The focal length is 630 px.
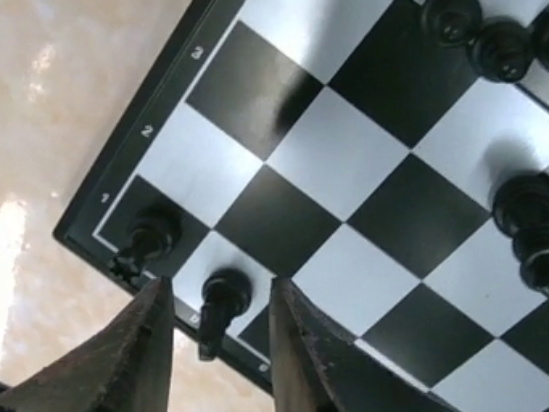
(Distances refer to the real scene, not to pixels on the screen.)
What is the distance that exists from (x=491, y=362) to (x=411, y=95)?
9.5 cm

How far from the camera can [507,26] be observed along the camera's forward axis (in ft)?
0.54

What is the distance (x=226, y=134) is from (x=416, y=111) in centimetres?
5.8

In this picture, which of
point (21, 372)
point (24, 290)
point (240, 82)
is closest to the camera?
point (240, 82)

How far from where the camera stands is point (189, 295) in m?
0.23

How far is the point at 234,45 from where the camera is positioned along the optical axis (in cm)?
18.5

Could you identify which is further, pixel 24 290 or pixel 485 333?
pixel 24 290

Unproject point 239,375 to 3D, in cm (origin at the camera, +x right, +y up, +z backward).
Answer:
(-1.5, -7.0, -26.1)

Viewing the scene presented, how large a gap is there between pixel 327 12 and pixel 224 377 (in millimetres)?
157

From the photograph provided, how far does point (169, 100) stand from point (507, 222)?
0.11 meters

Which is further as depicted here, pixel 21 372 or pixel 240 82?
pixel 21 372

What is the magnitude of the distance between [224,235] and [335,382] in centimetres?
13.0

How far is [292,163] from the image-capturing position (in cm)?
19.7

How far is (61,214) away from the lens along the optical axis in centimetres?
22.6

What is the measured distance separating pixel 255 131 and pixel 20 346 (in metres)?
0.17

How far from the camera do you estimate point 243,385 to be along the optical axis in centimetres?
26.3

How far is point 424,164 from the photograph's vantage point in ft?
0.62

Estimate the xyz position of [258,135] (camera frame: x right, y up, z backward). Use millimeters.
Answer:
(-5, 22, -195)

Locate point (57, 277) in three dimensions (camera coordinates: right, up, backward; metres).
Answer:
(-0.091, -0.030, -0.259)

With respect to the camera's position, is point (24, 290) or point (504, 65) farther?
point (24, 290)

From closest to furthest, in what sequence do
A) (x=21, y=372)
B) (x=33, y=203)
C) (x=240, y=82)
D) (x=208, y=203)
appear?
(x=240, y=82)
(x=208, y=203)
(x=33, y=203)
(x=21, y=372)

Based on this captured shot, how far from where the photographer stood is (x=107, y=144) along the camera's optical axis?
0.21 m

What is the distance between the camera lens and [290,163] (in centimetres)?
19.7
